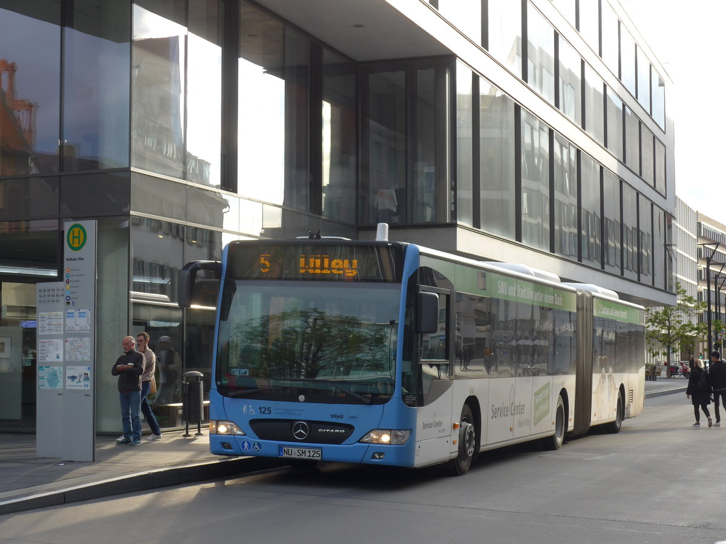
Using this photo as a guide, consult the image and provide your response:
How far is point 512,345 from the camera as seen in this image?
14875mm

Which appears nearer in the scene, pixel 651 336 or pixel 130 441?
pixel 130 441

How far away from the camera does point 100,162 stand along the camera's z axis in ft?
56.0

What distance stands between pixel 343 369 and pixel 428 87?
1587cm

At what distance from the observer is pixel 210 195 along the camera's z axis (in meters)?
19.2

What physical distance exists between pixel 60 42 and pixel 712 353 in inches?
675

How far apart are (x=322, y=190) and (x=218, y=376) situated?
1308 cm

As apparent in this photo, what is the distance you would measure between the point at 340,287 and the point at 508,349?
4229 mm

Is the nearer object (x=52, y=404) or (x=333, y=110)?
(x=52, y=404)

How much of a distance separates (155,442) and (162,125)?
595 centimetres

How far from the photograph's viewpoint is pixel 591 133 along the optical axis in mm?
39781

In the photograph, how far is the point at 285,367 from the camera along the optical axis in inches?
444

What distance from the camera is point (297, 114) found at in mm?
23172

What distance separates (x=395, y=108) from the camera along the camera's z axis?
85.5 feet

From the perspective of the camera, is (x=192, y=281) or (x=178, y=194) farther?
(x=178, y=194)

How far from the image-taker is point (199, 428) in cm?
1662

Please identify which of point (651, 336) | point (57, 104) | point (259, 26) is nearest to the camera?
point (57, 104)

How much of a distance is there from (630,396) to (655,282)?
1131 inches

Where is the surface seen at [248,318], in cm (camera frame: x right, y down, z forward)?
(-136, 55, 1157)

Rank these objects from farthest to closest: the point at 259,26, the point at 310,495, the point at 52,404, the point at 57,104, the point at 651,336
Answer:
1. the point at 651,336
2. the point at 259,26
3. the point at 57,104
4. the point at 52,404
5. the point at 310,495

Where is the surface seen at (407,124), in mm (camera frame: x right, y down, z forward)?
(1183, -3936, 25938)

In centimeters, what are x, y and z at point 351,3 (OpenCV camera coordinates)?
(-25, -596, 2166)

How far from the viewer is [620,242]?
1716 inches
